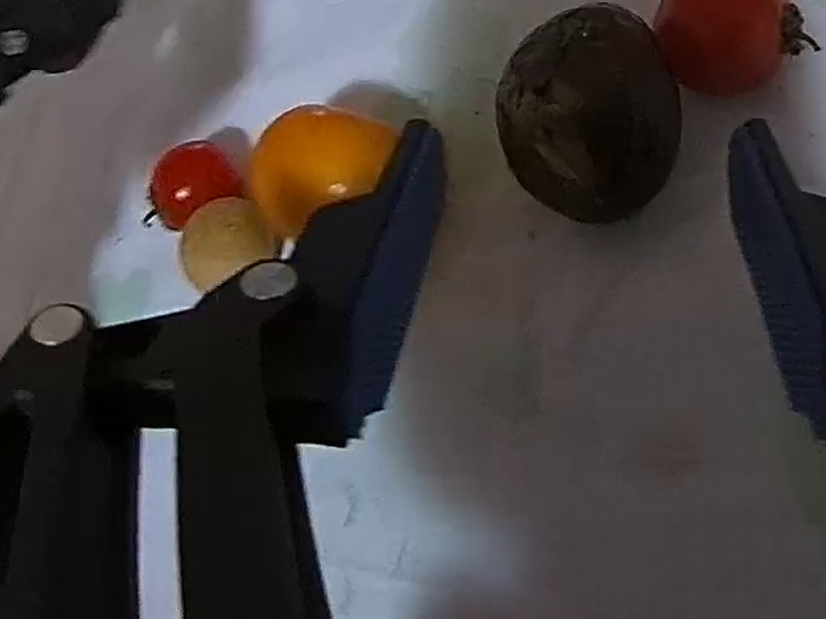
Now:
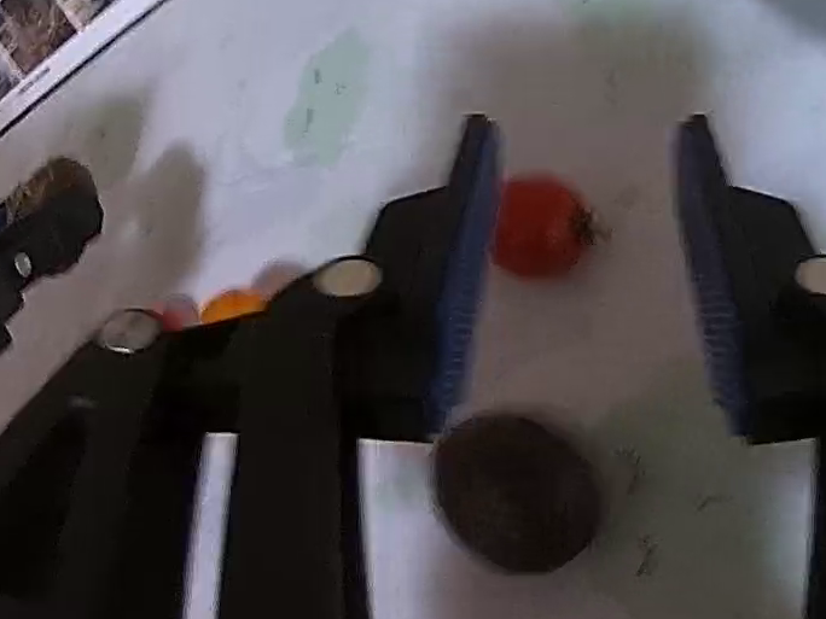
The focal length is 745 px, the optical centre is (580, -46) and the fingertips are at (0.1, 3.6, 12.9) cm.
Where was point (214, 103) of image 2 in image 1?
out of view
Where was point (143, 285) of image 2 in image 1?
[182, 112]
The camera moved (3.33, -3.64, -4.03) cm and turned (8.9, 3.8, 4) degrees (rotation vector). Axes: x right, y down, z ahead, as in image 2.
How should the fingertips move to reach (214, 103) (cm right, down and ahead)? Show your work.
In image 1: out of view, so can't triangulate
Depth by eye ≈ 31.3 cm
Right of the camera ≈ -17.1 cm
Down from the camera ≈ 6.9 cm
From the fingertips = (right, down, depth) - fingertips = (-17.1, 6.9, 31.3) - (0.1, 3.6, 12.9) = (-17.2, 3.3, 18.4) cm
Between the fingers? no
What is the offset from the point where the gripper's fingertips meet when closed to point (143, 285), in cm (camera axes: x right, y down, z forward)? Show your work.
In image 1: (182, 112)
Lens distortion: too large to triangulate
Depth by eye ≈ 24.3 cm
Right of the camera ≈ -17.8 cm
Down from the camera ≈ 13.5 cm
From the fingertips = (right, down, depth) - fingertips = (-17.8, 13.5, 24.3) - (0.1, 3.6, 12.9) = (-17.9, 9.9, 11.4) cm
Between the fingers? no
